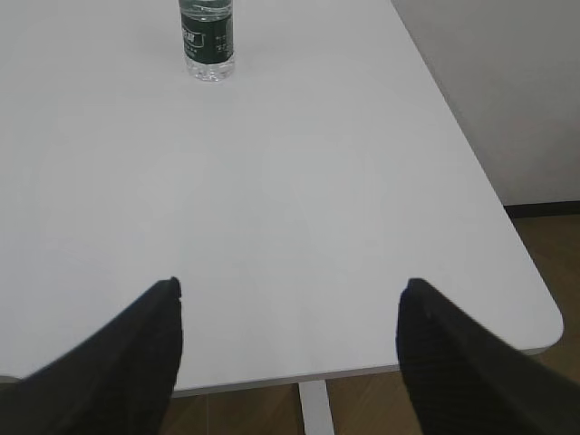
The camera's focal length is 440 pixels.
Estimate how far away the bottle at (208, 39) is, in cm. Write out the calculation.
True size ≈ 5.5 cm
Edge pixels: (184, 41), (232, 39)
Apparent size = √((232 - 184)² + (41 - 39)²) = 48 px
Depth = focal length · true size / apparent size = 440 · 5.5 / 48 = 50.4 cm
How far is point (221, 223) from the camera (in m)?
0.416
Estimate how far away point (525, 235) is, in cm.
152.2
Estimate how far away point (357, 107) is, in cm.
54.1
